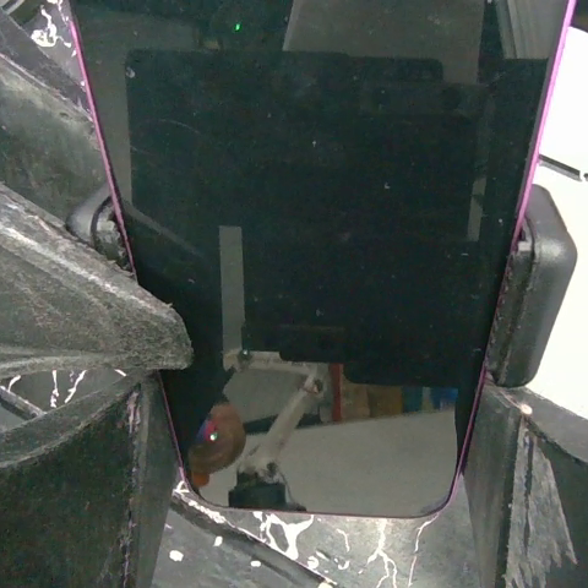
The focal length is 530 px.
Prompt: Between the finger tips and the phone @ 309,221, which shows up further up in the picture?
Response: the phone @ 309,221

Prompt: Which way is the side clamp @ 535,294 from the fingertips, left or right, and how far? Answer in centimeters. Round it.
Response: right: 4 cm

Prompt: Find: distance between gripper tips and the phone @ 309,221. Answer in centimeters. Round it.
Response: 6 cm

